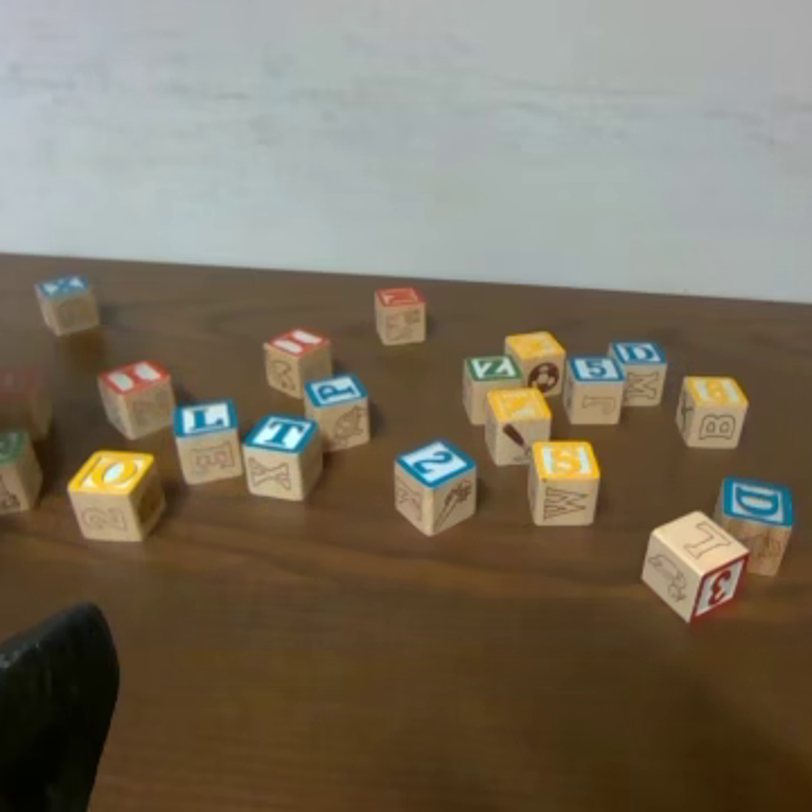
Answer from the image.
How much more must the gripper move forward for its fingers to be level with the yellow-faced cube at (713, 404) (inches)? Roughly is fine.
Roughly 12 inches

Left/right offset of the wooden cube at (693, 571) with respect to the end effector (inches)? Roughly is fine.
Right: 3 inches

How deep is the wooden cube at (693, 571) relative to the fingertips, in the gripper's pointing direction (inches)? Roughly is fine.
Roughly 7 inches

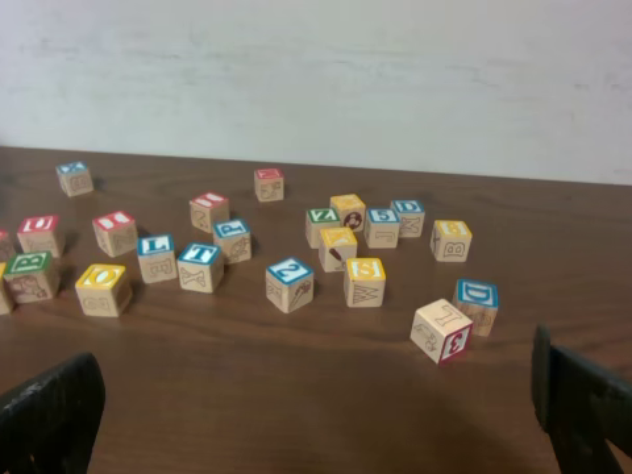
How much more must the gripper move forward for its fingers to be level with the wooden cube at (443, 327) (inches)? Roughly is fine.
Roughly 7 inches

Left/right offset of the yellow-faced cube at (452, 232) with respect to the end effector (inches)? Roughly is fine.
Right: 5 inches

How deep is the yellow-faced cube at (452, 232) relative to the fingertips, in the gripper's pointing direction (inches)? Roughly is fine.
Roughly 12 inches

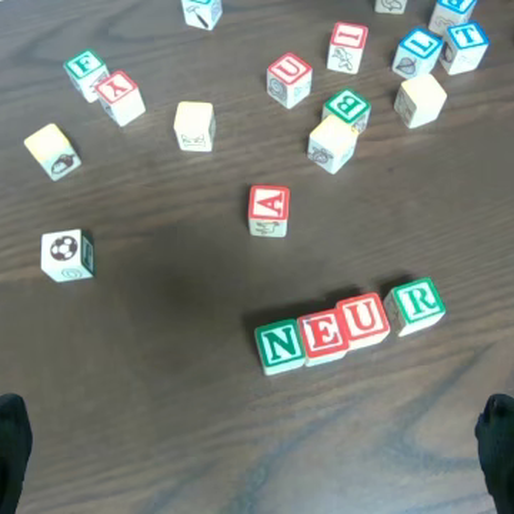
How much more must the gripper move forward for its fingers to be level with the white cube at (421, 44) (inches)? Roughly is fine.
Roughly 15 inches

Left/right offset of the white cube at (421, 44) with respect to the end effector (inches)? Roughly is fine.
Right: 6 inches

How deep is the wooden cube at (289, 72) relative to the fingertips, in the gripper's pointing direction (inches)? Roughly is fine.
Roughly 15 inches

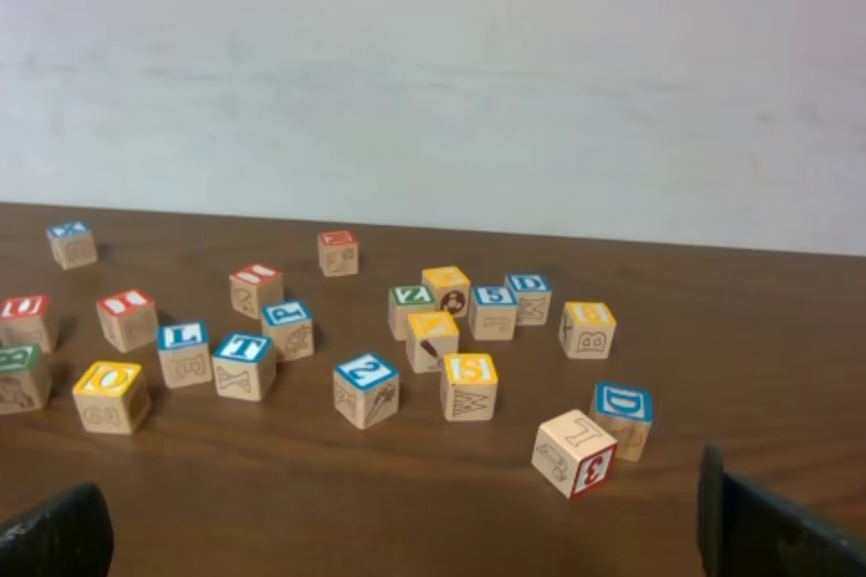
How much more must the gripper move forward for its fingers to be level with the yellow-faced cube at (589, 318) (inches)? Roughly is fine.
Roughly 12 inches

Left/right offset of the wooden cube at (572, 458) with respect to the end effector (inches)? Roughly is fine.
Right: 3 inches

How deep is the wooden cube at (572, 458) relative to the fingertips, in the gripper's pointing direction (inches)? Roughly is fine.
Roughly 7 inches

